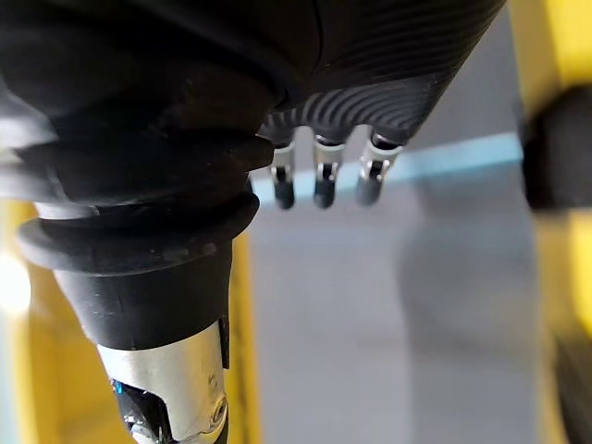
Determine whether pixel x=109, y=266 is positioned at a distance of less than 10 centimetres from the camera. yes
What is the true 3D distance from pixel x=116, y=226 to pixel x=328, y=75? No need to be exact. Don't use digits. six centimetres
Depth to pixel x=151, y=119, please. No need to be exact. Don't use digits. five centimetres
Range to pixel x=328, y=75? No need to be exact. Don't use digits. seven centimetres
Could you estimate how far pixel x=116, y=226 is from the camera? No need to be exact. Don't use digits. six centimetres
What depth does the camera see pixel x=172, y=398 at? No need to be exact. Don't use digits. nine centimetres
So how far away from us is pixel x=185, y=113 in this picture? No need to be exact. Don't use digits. five centimetres
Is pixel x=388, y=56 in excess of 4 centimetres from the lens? yes
